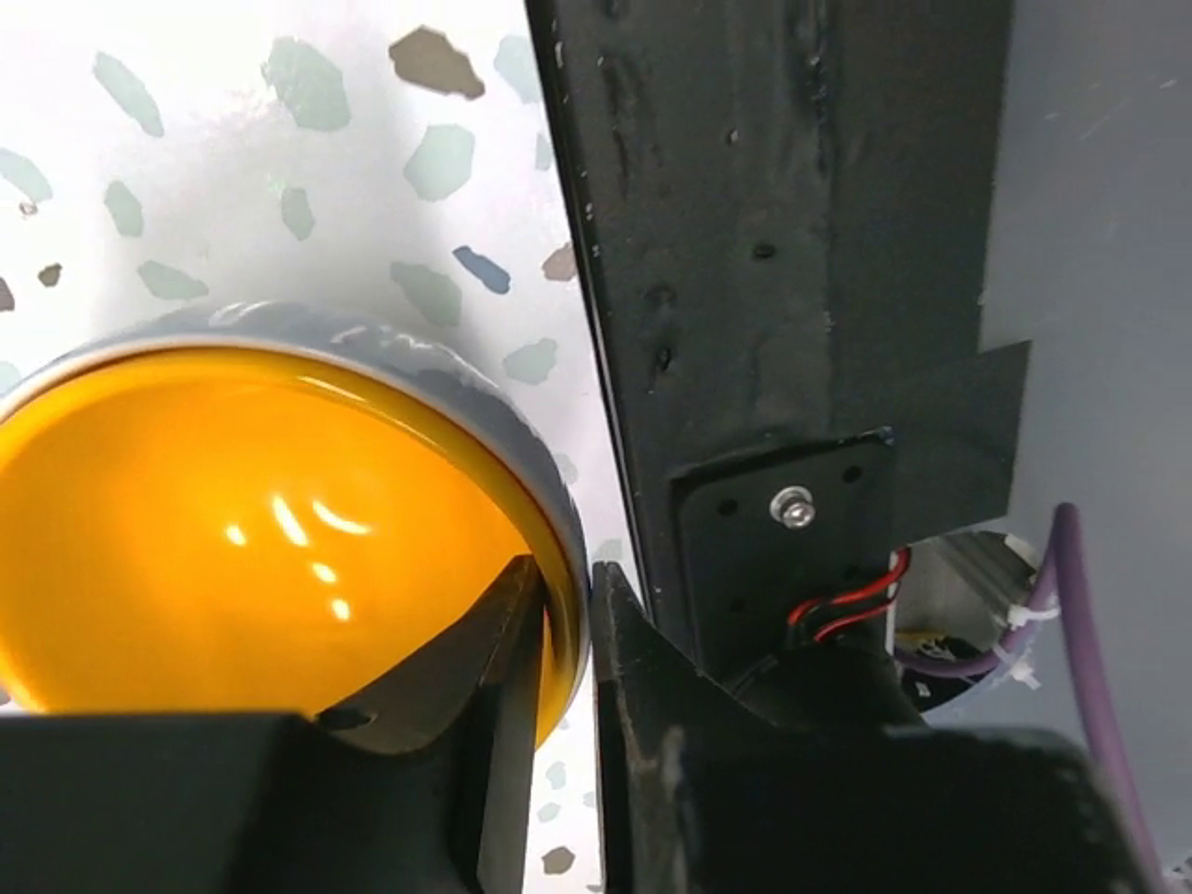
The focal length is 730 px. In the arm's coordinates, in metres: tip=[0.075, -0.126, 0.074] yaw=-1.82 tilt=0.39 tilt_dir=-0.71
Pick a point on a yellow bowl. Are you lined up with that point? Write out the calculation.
Yellow bowl: pixel (243, 529)
Spot straight below the gripper: (567, 572)
Gap right in the picture ≈ -0.069 m
Gap up in the picture ≈ -0.001 m
Picture right, in the arm's axes = (cos(yaw), sin(yaw)) = (cos(-1.82), sin(-1.82)) = (-0.247, -0.969)
Picture up, in the arm's axes = (-sin(yaw), cos(yaw)) = (0.969, -0.247)
Move = gap right × picture right + gap up × picture up = -0.069 × (-0.247, -0.969) + (-0.001) × (0.969, -0.247) = (0.016, 0.067) m
Goal = tip + move = (0.075, -0.126) + (0.016, 0.067) = (0.091, -0.059) m
Distance to move = √(0.016² + 0.067²) = 0.069 m
Lined up (within 0.02 m)? 0.069 ≥ 0.02, so no
